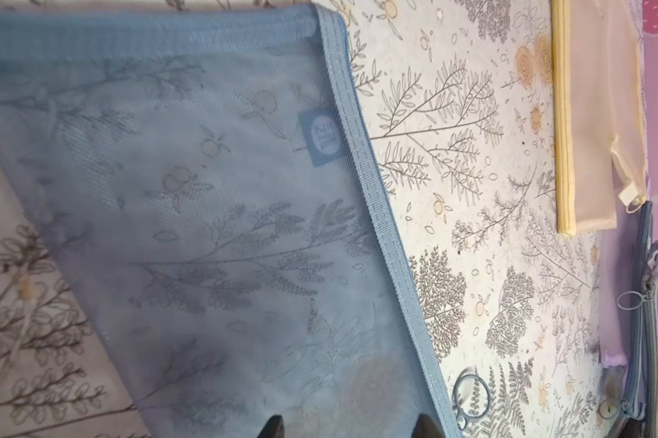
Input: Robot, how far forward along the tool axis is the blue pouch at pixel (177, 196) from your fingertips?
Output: 38 mm forward.
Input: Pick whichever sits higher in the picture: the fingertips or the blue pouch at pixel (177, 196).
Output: The blue pouch at pixel (177, 196).
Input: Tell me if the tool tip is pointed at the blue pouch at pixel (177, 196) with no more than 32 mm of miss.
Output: no
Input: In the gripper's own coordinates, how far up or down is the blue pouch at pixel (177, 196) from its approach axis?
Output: 51 mm up.
